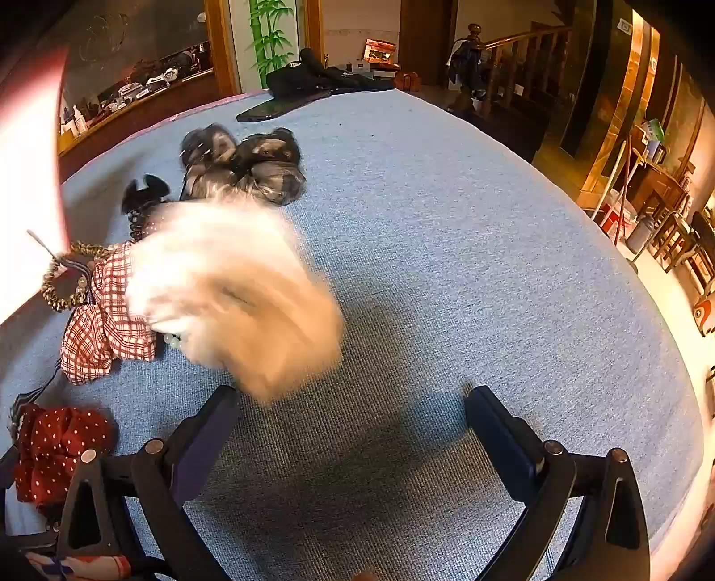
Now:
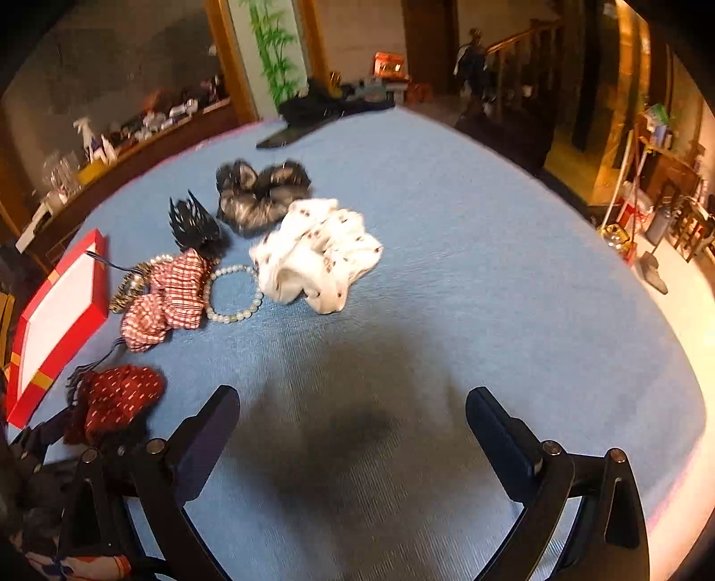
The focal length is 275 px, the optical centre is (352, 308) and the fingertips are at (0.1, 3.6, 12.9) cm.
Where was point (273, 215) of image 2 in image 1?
[256, 199]
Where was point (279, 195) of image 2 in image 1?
[265, 172]
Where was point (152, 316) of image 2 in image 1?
[93, 341]
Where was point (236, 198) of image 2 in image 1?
[208, 175]
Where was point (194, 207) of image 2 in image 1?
[149, 192]
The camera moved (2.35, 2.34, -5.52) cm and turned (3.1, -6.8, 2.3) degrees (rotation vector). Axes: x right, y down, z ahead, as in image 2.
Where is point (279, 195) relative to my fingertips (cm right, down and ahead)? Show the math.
In image 1: (265, 172)
Lens distortion: too large to triangulate
Estimated depth ≈ 23.0 cm
Right of the camera ≈ -6.6 cm
Down from the camera ≈ -10.4 cm
Offset = (right, down, depth) − fingertips = (-6.6, -10.4, 23.0) − (0.1, 3.6, 12.9) = (-6.7, -14.0, 10.1) cm
Would closing now pinch that exact spot? no
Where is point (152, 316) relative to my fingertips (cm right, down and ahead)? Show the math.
In image 1: (93, 341)
Lens distortion: too large to triangulate
Estimated depth ≈ 16.9 cm
Right of the camera ≈ -15.3 cm
Down from the camera ≈ 0.6 cm
Offset = (right, down, depth) − fingertips = (-15.3, 0.6, 16.9) − (0.1, 3.6, 12.9) = (-15.4, -3.0, 4.0) cm
Would closing now pinch that exact spot? no
